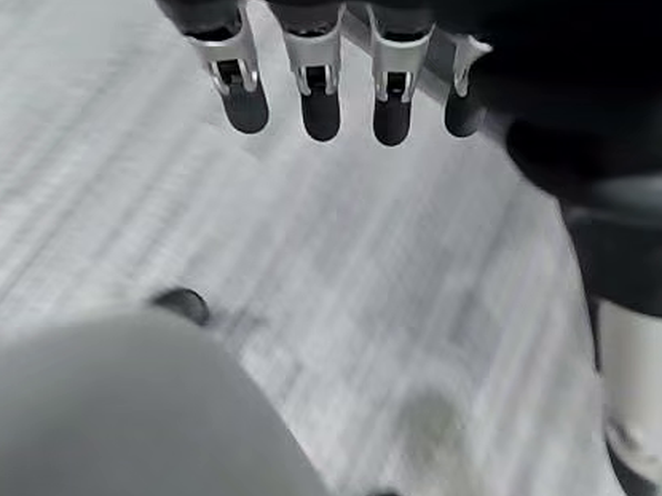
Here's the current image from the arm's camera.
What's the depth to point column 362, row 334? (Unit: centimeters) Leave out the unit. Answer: 66.0
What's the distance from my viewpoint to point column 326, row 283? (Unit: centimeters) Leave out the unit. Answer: 66.1
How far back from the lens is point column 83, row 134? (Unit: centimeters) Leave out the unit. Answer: 64.0
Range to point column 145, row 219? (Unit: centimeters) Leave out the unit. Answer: 63.6
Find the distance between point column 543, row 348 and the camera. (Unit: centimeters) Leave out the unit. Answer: 70.8
